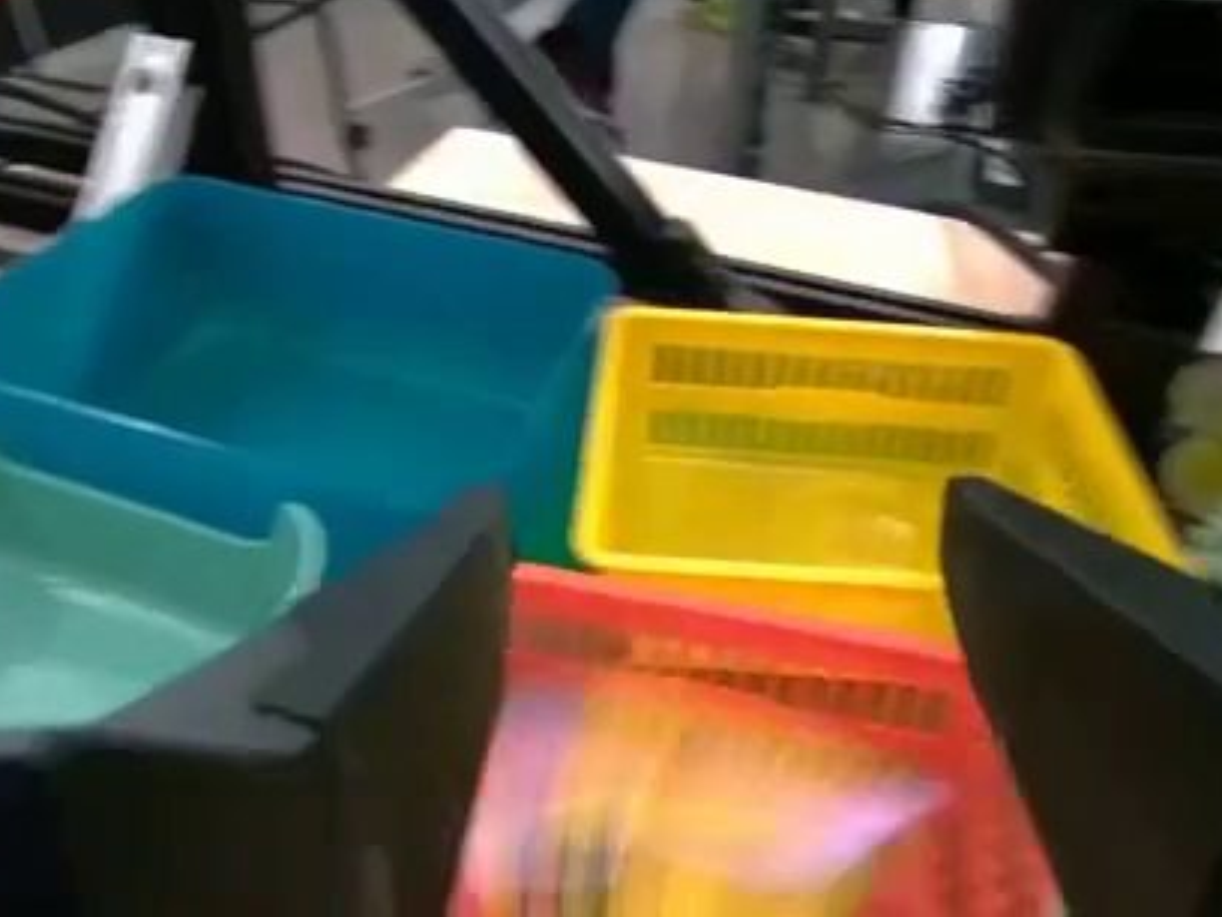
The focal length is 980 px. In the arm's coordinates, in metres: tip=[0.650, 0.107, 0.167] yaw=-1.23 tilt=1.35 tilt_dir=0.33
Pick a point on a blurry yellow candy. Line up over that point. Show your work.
Blurry yellow candy: at (678, 804)
Going straight down, the gripper lands: below the image
Offset right in the image ≈ 0.009 m
Offset up in the image ≈ 0.048 m
Image right, in the arm's axes = (cos(yaw), sin(yaw)) = (cos(-1.23), sin(-1.23)) = (0.334, -0.942)
Image up, in the arm's axes = (-sin(yaw), cos(yaw)) = (0.942, 0.334)
Move = offset right × image right + offset up × image up = 0.009 × (0.334, -0.942) + 0.048 × (0.942, 0.334) = (0.048, 0.008) m
Goal = tip + move = (0.650, 0.107) + (0.048, 0.008) = (0.698, 0.115) m
Distance to move = √(0.048² + 0.008²) = 0.049 m
Lined up already (within 0.02 m)? 0.049 ≥ 0.02, so no
